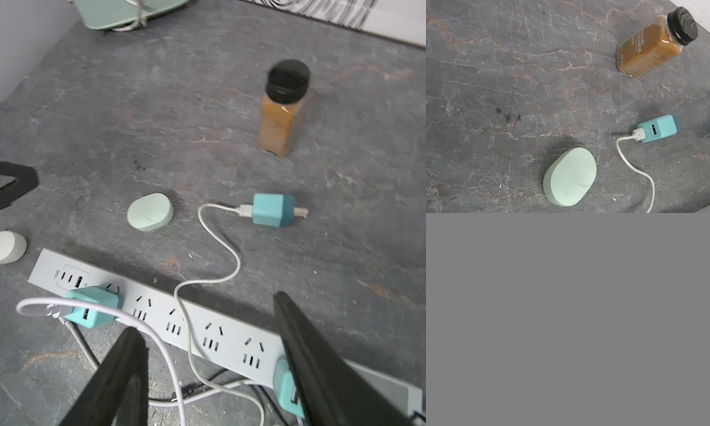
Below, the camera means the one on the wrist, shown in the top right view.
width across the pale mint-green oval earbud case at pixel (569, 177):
6.0cm
